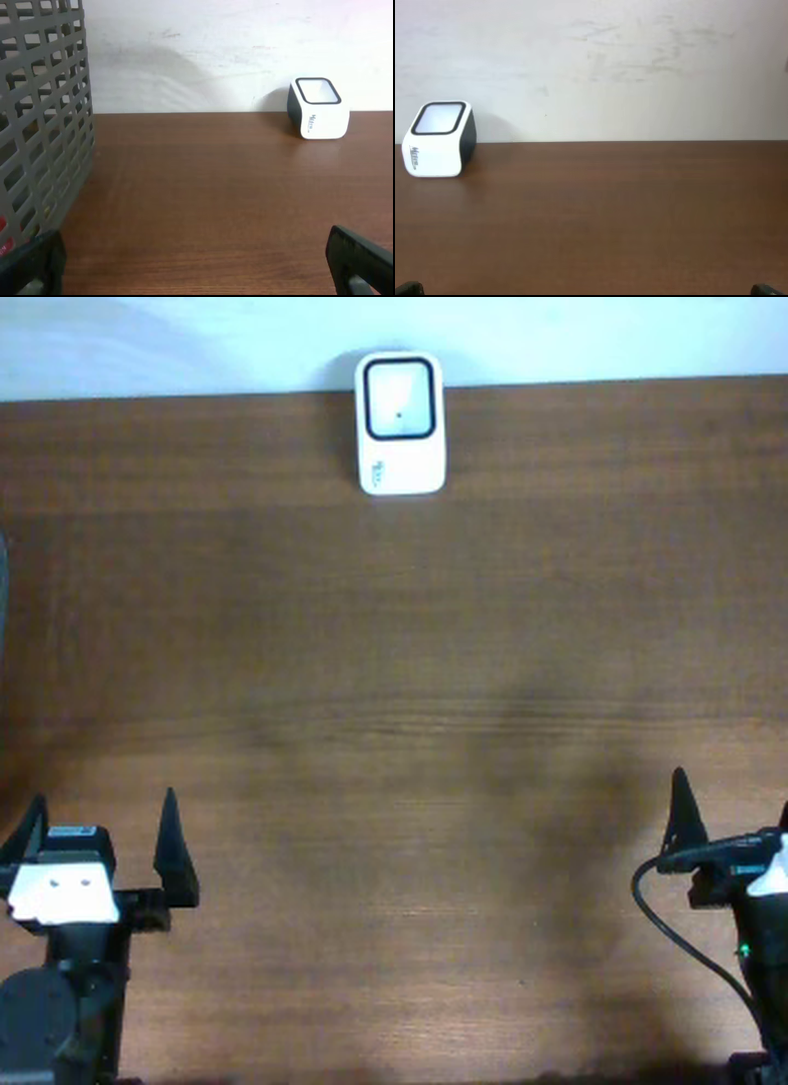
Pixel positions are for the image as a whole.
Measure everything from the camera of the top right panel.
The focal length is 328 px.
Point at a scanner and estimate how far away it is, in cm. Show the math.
Position in the image: (438, 140)
Endpoints: (403, 138), (476, 138)
Size in pixels = 476 - 403 = 73 px
True size ≈ 11.6 cm
Depth = focal length * true size / size in pixels = 328 * 11.6 / 73 = 52.1 cm
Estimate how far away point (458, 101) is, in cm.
56.5
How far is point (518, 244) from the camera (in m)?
0.377
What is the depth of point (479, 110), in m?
0.612
